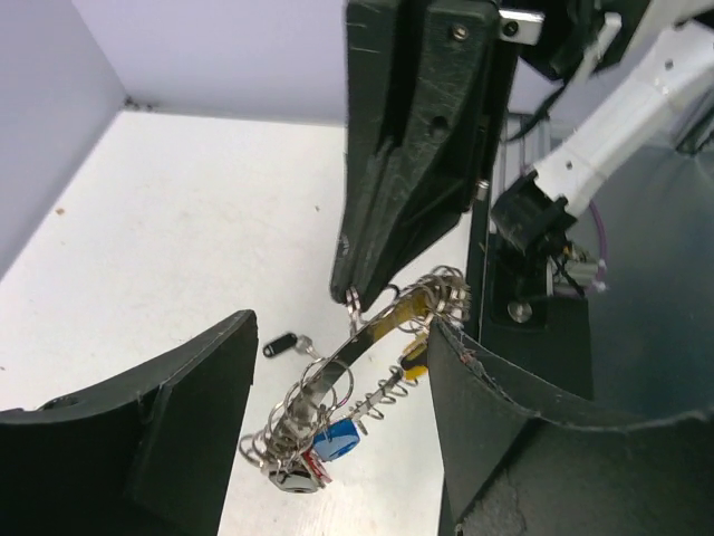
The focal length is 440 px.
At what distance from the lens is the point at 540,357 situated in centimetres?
54.0

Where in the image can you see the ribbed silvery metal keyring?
(340,363)

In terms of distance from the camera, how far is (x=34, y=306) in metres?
0.65

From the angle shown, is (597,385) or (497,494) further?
(597,385)

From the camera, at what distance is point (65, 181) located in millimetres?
777

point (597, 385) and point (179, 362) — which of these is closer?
point (179, 362)

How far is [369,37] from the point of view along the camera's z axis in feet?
0.56

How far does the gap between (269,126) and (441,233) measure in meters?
0.67

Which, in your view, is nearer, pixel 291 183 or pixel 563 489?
pixel 563 489

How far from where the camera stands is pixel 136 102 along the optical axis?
91.8 cm

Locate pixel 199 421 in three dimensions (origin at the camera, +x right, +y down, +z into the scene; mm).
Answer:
(-34, 33, 96)

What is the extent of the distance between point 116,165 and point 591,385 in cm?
83.1

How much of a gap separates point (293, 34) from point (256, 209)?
29.7 centimetres

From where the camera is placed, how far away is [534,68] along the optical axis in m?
0.26

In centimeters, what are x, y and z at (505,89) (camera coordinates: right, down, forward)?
(6.5, -7.8, 18.7)

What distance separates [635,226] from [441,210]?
55.4cm

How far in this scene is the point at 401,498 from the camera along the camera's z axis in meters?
0.47

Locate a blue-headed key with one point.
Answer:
(335, 439)

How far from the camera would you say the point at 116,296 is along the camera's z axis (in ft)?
2.11
